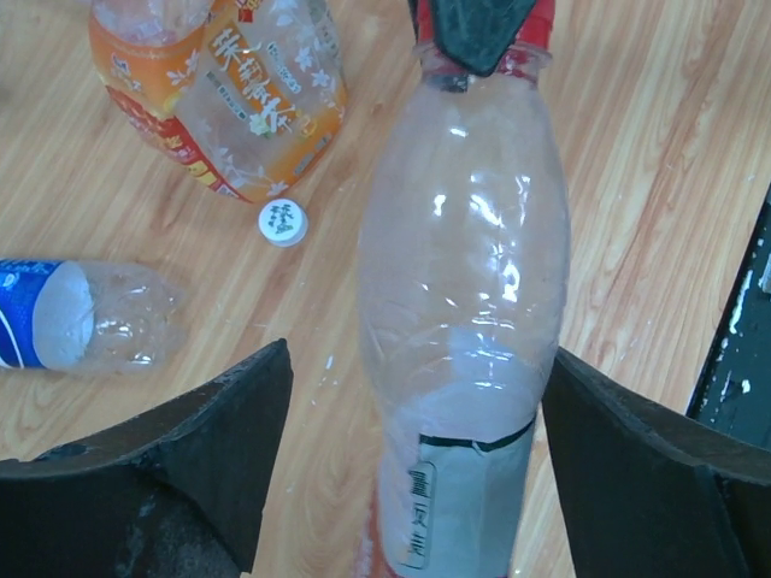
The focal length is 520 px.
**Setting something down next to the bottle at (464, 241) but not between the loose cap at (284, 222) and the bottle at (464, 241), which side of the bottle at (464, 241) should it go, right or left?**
Right.

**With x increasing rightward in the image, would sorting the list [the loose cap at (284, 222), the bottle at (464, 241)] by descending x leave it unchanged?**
No.

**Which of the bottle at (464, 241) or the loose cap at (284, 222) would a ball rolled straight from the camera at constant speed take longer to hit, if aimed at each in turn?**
The loose cap.

